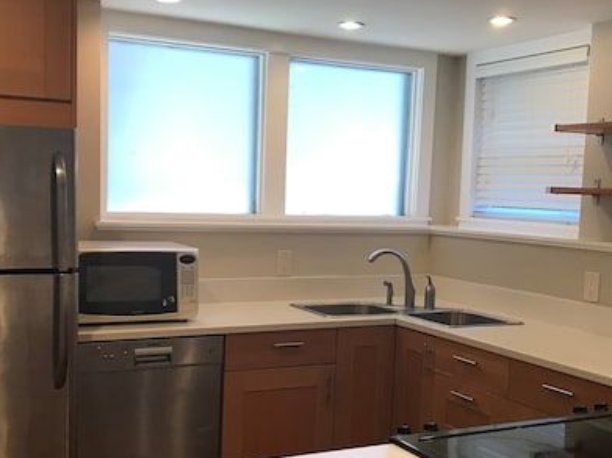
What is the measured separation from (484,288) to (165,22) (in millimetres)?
1936

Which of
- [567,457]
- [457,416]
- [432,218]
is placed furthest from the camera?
[432,218]

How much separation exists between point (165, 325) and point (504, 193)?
75.9 inches

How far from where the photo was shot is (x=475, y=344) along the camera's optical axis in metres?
3.07

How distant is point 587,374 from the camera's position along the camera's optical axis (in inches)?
102

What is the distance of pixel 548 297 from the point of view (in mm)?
3627

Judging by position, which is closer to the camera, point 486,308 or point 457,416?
point 457,416

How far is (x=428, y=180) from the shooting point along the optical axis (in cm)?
444

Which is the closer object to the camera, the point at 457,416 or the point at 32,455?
the point at 32,455

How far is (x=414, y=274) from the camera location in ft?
14.4

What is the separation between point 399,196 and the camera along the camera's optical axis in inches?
176

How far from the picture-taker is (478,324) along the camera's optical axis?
383 cm

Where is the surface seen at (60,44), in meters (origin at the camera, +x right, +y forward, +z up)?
(-0.83, 2.84, 0.62)

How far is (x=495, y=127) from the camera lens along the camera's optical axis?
14.0ft

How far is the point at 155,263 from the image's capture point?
3202 mm

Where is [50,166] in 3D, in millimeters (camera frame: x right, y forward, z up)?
(-809, 2647, 197)

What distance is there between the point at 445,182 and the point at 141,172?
66.0 inches

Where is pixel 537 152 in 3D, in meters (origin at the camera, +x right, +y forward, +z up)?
(1.11, 3.97, 0.36)

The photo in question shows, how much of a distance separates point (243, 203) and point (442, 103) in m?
1.24

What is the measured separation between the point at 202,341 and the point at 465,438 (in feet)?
5.28

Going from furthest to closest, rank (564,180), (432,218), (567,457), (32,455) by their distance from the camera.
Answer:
(432,218) → (564,180) → (32,455) → (567,457)

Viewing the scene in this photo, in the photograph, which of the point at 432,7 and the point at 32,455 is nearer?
the point at 32,455
